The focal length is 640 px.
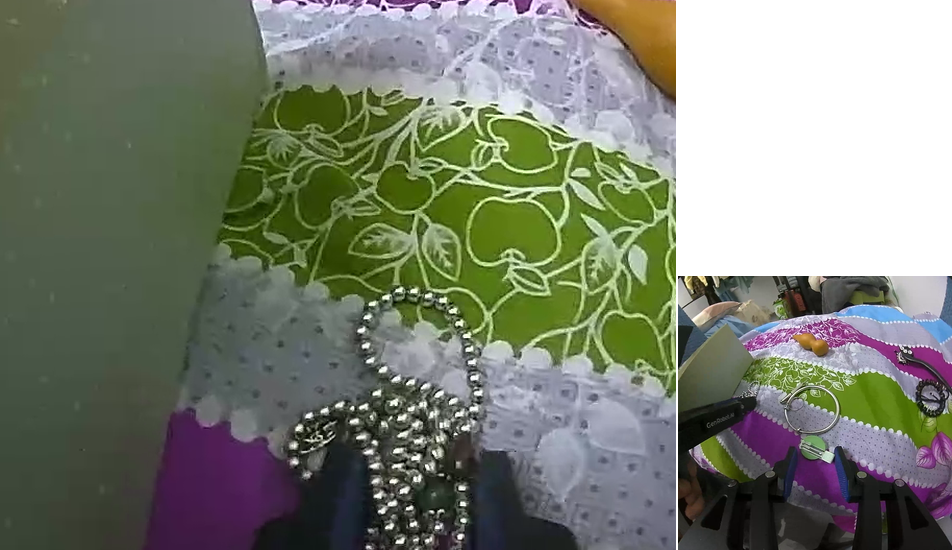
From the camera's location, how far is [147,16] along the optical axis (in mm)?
99

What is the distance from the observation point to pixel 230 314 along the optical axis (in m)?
0.15

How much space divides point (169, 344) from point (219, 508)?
1.39 inches

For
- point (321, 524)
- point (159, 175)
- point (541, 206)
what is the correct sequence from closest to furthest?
point (321, 524) < point (159, 175) < point (541, 206)

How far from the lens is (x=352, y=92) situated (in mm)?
171

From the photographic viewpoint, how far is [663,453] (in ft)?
0.39

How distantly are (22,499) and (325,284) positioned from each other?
86mm

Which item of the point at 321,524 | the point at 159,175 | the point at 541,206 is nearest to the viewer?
the point at 321,524

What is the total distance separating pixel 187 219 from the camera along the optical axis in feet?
0.44

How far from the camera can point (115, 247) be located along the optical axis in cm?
10.2

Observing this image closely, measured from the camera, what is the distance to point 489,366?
5.17 inches

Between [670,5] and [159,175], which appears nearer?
[159,175]

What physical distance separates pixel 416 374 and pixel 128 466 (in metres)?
0.06

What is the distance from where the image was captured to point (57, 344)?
0.281ft

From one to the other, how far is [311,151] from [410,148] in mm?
26

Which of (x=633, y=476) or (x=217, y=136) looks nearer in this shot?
(x=633, y=476)

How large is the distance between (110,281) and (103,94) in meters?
0.03

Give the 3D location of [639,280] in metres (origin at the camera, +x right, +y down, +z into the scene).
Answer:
(0.068, 0.001, 0.135)

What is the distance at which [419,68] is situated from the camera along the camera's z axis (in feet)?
0.55

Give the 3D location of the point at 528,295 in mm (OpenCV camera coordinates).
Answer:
(41, 4, 136)

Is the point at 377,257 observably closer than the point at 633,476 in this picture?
No

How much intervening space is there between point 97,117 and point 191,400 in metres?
0.07

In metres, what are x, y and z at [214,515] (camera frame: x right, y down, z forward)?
(-0.026, 0.049, 0.124)
